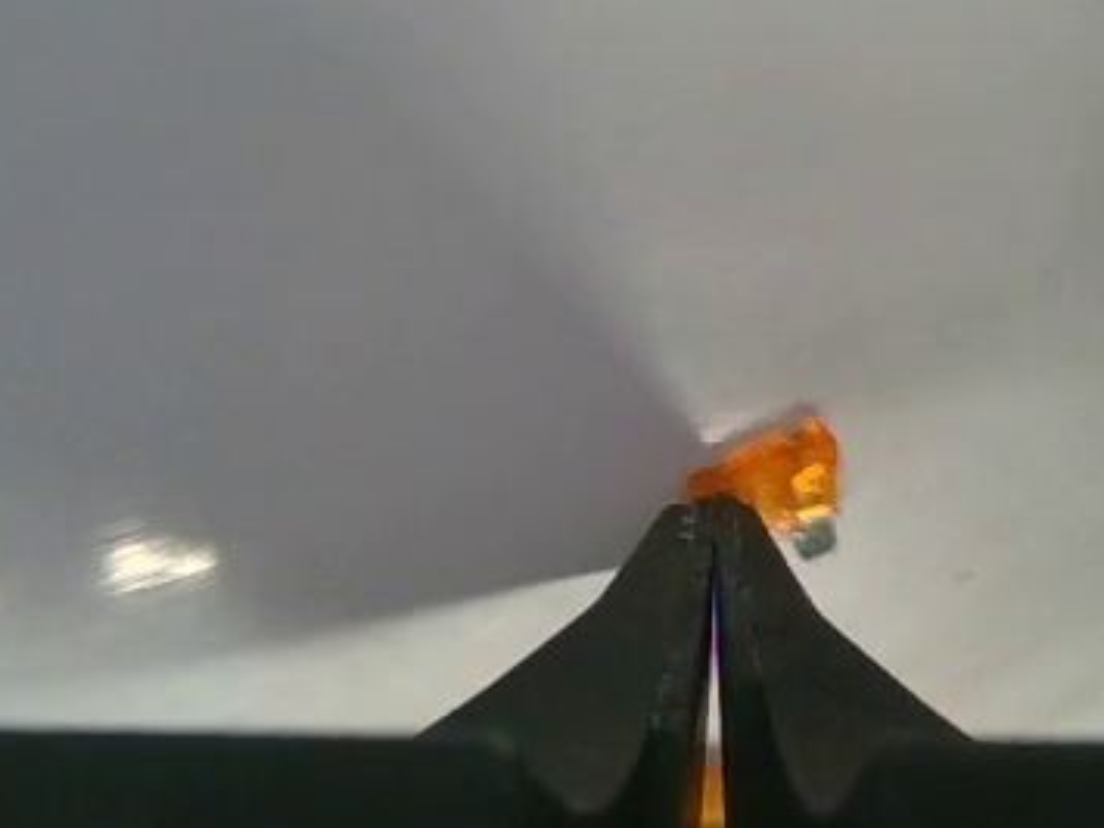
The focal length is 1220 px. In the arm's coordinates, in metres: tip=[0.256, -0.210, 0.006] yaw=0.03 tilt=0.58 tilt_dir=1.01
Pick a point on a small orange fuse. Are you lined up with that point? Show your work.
Small orange fuse: at (779, 474)
Spot straight below the gripper: (656, 510)
Gap right in the image ≈ 0.015 m
Gap up in the image ≈ 0.004 m
Image right, in the arm's axes = (cos(yaw), sin(yaw)) = (cos(0.03), sin(0.03)) = (1.000, 0.030)
Image up, in the arm's axes = (-sin(yaw), cos(yaw)) = (-0.030, 1.000)
Move = gap right · image right + gap up · image up = 0.015 · (1.000, 0.030) + 0.004 · (-0.030, 1.000) = (0.015, 0.004) m
Goal = tip + move = (0.256, -0.210) + (0.015, 0.004) = (0.271, -0.206) m
Length of the move = √(0.015² + 0.004²) = 0.016 m
Lined up (within 0.02 m)? 0.016 < 0.02, so yes
